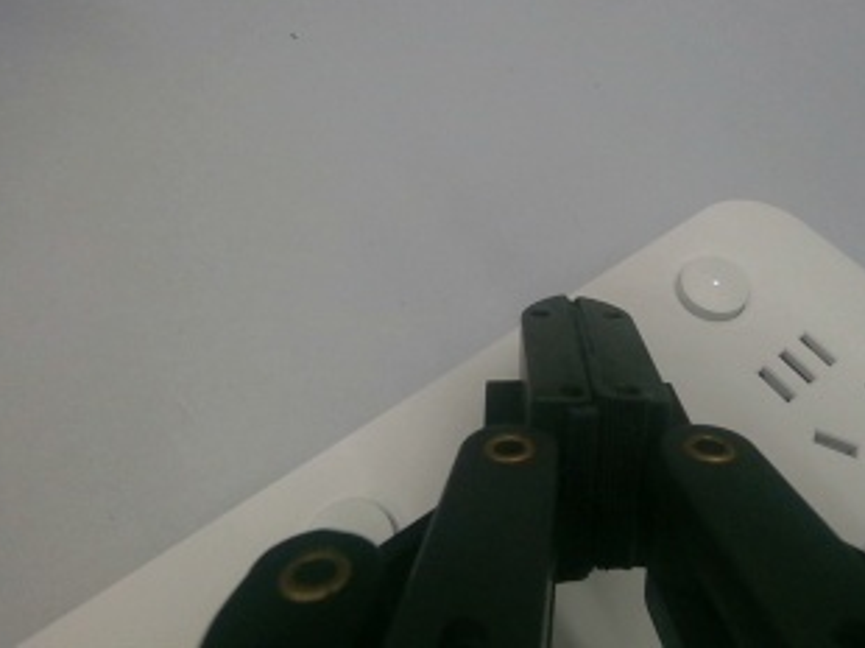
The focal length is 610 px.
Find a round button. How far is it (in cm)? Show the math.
Location: (715, 286)
Edges: (679, 287), (749, 287)
Span in pixels = 749 - 679 = 70 px
True span ≈ 1.4 cm
Depth = focal length · true span / span in pixels = 610 · 1.4 / 70 = 12.2 cm
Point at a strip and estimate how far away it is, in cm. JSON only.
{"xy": [805, 325], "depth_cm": 12.0}
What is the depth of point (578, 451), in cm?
7.4
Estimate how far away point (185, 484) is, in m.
0.13
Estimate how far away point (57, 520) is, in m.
0.13
